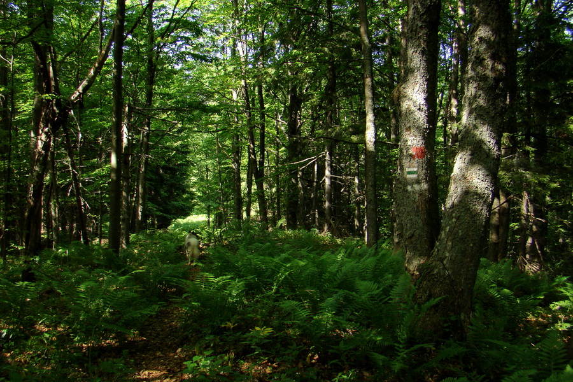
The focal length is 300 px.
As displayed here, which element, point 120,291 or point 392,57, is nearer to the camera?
point 120,291

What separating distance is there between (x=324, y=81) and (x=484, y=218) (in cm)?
1514

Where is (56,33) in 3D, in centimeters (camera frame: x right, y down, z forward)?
(-571, -392, 742)

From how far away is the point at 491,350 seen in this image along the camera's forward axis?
9.58 ft

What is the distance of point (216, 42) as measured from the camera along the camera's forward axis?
16094mm

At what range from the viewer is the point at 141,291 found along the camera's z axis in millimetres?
5047

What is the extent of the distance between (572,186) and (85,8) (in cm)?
1338

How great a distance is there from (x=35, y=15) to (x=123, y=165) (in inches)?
171

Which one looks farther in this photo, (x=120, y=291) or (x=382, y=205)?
(x=382, y=205)

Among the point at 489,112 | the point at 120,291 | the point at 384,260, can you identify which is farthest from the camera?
the point at 384,260

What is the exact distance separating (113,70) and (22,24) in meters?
1.51

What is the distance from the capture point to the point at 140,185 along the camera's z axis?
1234 cm

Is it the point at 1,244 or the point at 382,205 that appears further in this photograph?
the point at 382,205

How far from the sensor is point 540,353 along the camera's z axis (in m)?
2.74

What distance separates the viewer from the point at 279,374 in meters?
2.96

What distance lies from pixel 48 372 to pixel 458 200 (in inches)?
175

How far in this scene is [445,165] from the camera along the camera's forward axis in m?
9.71

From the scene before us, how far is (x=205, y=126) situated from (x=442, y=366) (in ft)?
33.5

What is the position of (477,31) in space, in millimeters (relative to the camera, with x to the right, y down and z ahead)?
(2181, -1818, 3400)

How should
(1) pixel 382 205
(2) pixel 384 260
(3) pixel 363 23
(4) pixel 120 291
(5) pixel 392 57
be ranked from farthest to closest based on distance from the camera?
(1) pixel 382 205
(5) pixel 392 57
(3) pixel 363 23
(2) pixel 384 260
(4) pixel 120 291

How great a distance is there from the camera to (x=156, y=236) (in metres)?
10.8

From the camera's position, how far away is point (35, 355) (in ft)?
10.7

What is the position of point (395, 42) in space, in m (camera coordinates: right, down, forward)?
(3.96, -5.42, 10.88)
